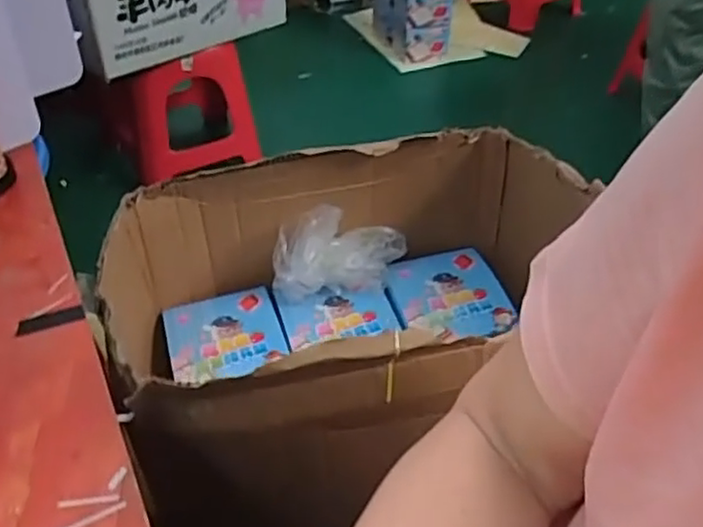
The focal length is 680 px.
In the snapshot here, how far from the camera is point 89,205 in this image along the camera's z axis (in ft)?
6.293

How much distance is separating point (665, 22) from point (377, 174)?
105.7 cm

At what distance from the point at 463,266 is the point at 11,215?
57.9 cm

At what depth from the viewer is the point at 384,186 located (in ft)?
3.023

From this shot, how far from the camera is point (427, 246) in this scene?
3.284 feet

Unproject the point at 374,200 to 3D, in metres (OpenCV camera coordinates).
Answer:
(0.032, -0.088, 0.936)

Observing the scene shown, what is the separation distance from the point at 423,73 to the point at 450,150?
1.731 meters

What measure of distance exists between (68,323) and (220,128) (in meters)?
1.676

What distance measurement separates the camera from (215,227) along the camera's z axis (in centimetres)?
88.2

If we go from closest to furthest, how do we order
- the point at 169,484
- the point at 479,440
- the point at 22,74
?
the point at 479,440
the point at 169,484
the point at 22,74

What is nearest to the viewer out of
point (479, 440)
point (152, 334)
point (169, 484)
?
point (479, 440)

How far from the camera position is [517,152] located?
88.0cm

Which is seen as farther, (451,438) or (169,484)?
(169,484)

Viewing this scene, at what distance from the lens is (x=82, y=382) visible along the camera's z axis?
0.496 m

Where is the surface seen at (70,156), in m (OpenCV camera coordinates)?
(-0.734, -0.280, 1.750)

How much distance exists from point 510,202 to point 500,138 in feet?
0.360

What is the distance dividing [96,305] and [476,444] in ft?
1.408

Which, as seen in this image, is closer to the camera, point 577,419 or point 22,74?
point 577,419

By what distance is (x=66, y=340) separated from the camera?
52.5cm

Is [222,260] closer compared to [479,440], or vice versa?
[479,440]

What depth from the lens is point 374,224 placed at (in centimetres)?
96.8

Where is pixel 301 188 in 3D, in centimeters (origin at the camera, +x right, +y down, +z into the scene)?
(-6.6, -9.8, 88.5)

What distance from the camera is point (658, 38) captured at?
1604 millimetres
